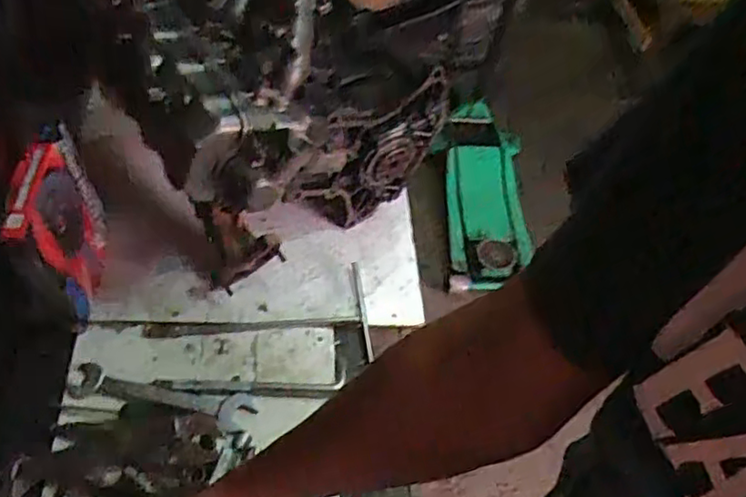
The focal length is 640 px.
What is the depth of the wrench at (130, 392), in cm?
85.8
